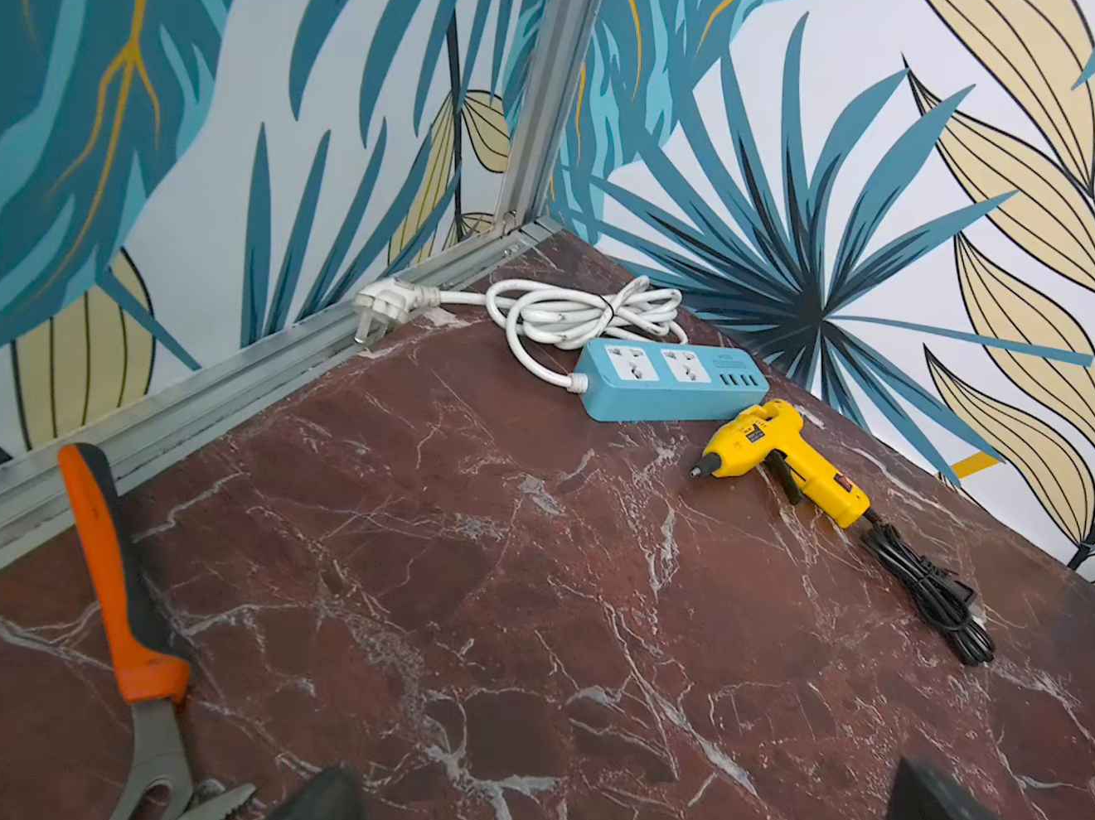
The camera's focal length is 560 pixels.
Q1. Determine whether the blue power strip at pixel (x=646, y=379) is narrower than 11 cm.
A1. Yes.

